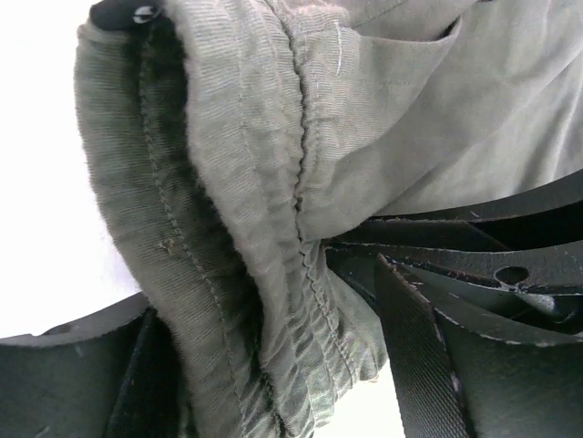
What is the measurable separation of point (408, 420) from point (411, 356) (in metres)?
0.022

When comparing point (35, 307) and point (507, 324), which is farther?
point (35, 307)

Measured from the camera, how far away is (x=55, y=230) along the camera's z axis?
0.123 m

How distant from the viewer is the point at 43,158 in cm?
11.8

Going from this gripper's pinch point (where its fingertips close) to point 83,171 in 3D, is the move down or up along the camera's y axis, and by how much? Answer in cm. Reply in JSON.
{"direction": "up", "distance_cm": 3.3}

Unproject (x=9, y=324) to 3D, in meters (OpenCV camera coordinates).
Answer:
(-0.099, 0.038, 0.121)

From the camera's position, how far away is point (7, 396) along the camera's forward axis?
0.167 feet

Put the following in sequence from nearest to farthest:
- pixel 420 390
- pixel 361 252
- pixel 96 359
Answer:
1. pixel 96 359
2. pixel 420 390
3. pixel 361 252

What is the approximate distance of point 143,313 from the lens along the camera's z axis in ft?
0.291

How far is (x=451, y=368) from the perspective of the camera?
78 mm

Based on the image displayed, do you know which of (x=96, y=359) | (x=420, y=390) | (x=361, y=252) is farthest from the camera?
(x=361, y=252)

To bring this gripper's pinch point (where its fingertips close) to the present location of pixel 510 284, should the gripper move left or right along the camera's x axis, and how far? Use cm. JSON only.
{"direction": "right", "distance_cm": 7.1}

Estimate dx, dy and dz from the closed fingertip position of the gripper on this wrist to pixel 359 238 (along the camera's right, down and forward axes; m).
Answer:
(0.031, -0.007, 0.013)

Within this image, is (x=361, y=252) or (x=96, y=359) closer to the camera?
(x=96, y=359)

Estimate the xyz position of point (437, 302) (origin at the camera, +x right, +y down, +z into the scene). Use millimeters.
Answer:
(38, 23, 93)

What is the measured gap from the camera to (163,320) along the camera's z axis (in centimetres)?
9.3

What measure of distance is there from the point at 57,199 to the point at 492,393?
0.137 metres

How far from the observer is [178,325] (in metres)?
0.094

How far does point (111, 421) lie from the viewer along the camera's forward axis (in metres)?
0.073

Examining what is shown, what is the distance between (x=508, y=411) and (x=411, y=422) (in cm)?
5.3

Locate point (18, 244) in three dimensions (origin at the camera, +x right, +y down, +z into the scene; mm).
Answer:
(-94, 10, 118)

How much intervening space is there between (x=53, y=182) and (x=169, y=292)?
65 millimetres

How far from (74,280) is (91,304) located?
11 mm

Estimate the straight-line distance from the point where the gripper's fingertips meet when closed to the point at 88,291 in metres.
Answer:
0.078

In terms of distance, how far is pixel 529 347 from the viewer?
5.2cm
